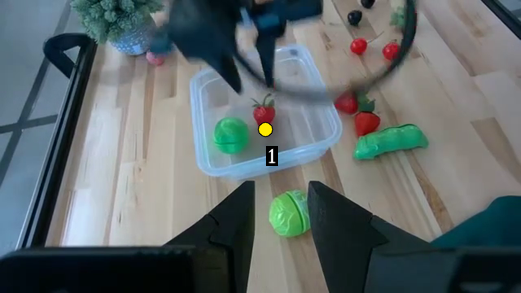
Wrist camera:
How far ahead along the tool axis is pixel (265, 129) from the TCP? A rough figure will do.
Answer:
About 27 cm
